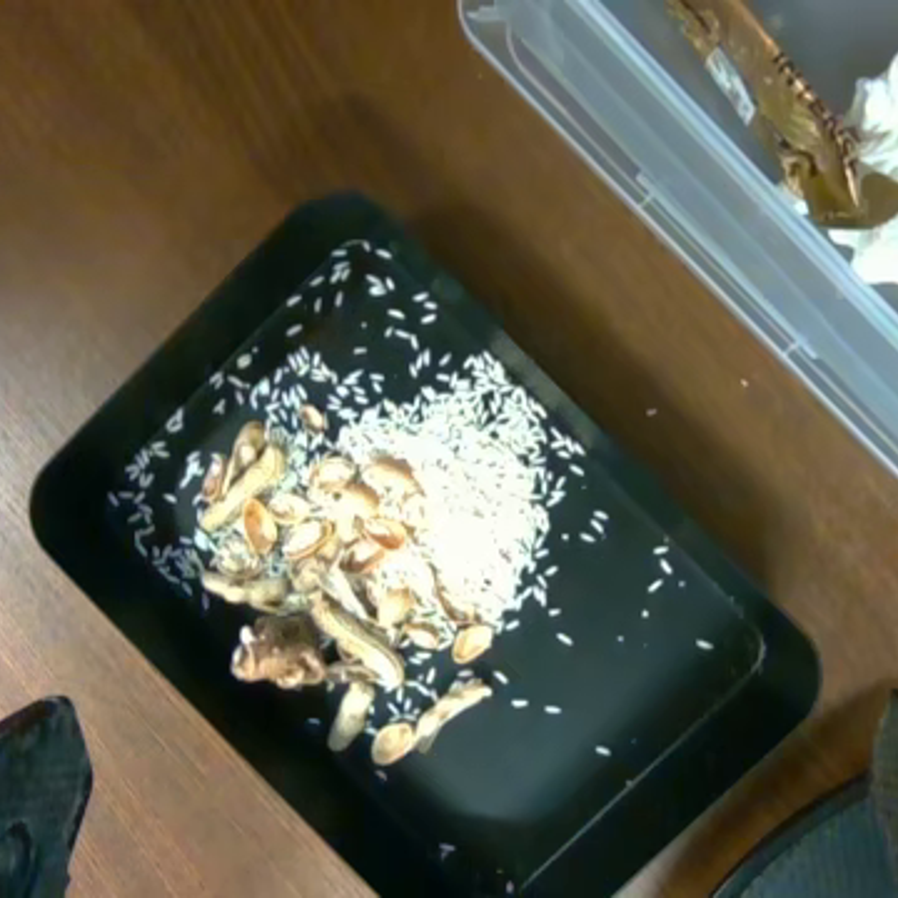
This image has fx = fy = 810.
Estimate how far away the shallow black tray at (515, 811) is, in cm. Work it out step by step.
Physical size ~ 27.2 cm
Opposite edges: (171, 337), (667, 841)
Apparent size = sqrt((667 - 171)**2 + (841 - 337)**2) = 707 px
Depth = focal length * physical size / apparent size = 810 * 27.2 / 707 = 31.2 cm
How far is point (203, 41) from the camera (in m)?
0.35
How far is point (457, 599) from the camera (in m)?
0.34
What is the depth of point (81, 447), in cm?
31.6
